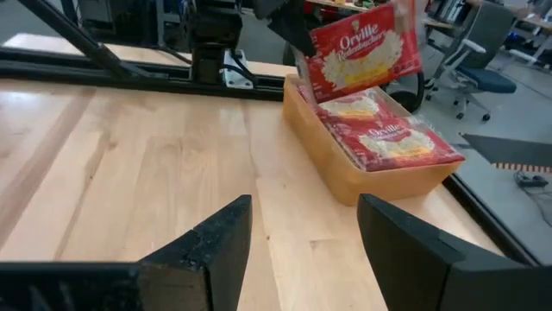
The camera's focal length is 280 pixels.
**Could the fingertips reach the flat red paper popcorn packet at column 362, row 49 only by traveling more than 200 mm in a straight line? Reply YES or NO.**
YES

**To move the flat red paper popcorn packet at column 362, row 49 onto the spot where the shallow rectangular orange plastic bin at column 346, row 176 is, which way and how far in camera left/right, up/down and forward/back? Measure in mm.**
30 to the left, 164 down, 34 back

